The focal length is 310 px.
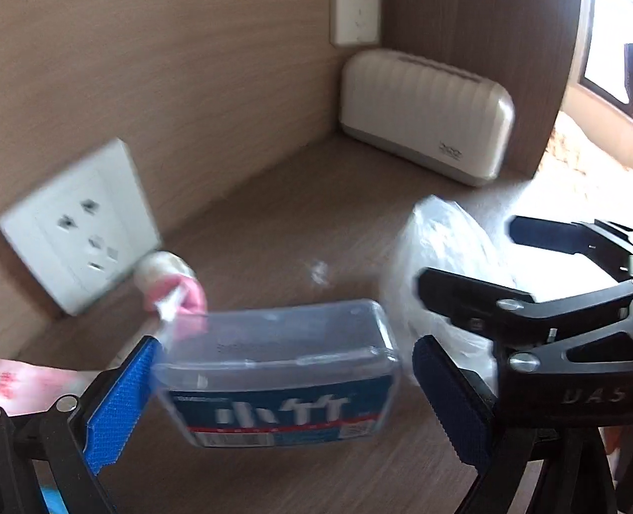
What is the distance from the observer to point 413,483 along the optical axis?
0.11 m

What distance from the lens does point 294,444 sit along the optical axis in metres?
0.11

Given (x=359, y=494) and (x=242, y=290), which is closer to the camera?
(x=359, y=494)

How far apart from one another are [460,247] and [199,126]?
0.17 meters

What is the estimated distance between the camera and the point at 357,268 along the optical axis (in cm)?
19.1

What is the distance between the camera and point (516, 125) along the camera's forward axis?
0.892 feet

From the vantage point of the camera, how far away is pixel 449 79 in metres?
0.22

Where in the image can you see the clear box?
(280, 372)

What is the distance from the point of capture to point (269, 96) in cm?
22.0

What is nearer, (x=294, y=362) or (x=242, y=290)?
(x=294, y=362)

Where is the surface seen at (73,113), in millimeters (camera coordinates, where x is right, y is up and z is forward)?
(-122, 75, 107)

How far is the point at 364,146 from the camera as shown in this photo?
299mm

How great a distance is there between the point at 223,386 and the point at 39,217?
13.2 cm

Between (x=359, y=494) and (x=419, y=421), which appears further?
(x=419, y=421)

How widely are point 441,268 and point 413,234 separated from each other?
0.073 feet

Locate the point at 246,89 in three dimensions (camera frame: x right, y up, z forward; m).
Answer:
(-0.049, 0.123, 0.197)

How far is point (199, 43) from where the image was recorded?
0.15 metres

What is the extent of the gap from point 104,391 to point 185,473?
0.07m
